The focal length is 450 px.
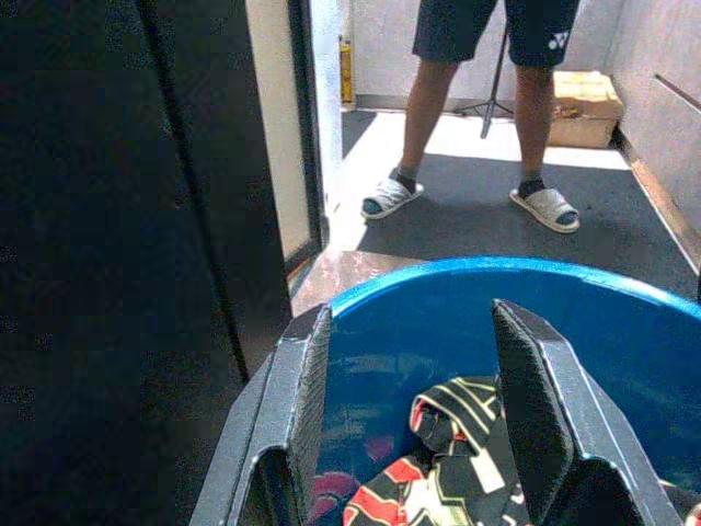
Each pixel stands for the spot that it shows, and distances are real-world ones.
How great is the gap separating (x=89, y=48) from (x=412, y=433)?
33.9 cm

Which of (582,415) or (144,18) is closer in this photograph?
(582,415)

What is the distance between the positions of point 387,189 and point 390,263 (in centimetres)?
31.1

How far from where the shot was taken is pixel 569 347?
0.083m

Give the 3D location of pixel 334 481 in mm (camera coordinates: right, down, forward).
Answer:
(-14, 160, 336)

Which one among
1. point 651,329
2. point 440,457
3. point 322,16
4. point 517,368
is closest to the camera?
point 517,368

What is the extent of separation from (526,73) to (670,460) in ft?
3.632

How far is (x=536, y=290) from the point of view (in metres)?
0.314

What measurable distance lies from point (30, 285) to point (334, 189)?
1088 millimetres

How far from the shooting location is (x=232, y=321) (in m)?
0.348

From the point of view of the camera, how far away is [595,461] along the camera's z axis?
66 millimetres

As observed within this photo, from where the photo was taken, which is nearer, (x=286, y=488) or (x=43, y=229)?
(x=286, y=488)

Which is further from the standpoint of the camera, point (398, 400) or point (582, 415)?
point (398, 400)

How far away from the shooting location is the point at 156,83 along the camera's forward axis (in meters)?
0.225

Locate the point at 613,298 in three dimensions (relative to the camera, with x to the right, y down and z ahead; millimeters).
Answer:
(173, 21, 297)

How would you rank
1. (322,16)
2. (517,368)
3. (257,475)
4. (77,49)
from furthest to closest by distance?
(322,16)
(77,49)
(517,368)
(257,475)

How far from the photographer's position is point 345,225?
1.331 metres

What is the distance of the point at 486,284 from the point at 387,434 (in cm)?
14.7

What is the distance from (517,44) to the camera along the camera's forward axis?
1.112 m

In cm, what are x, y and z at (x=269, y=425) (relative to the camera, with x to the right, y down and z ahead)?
(-1.3, 2.5, 7.0)

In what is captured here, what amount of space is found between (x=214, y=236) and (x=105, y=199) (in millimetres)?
95

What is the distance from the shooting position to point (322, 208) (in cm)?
117.1

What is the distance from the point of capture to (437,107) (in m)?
1.252
